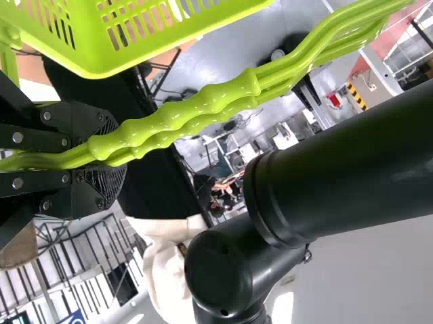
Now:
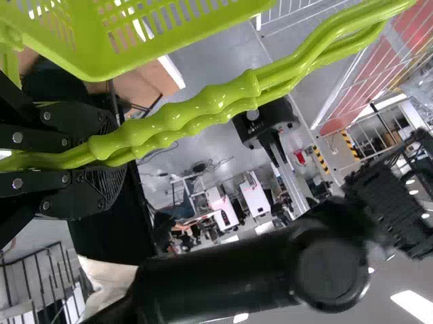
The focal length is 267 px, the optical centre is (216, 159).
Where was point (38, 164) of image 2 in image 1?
on the gripper
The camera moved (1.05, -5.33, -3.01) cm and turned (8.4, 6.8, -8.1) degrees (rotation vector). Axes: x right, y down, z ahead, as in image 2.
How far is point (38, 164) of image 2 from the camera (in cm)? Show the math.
Match in image 1: it moves with the camera, so can't triangulate
Depth by eye ~ 15.5 cm
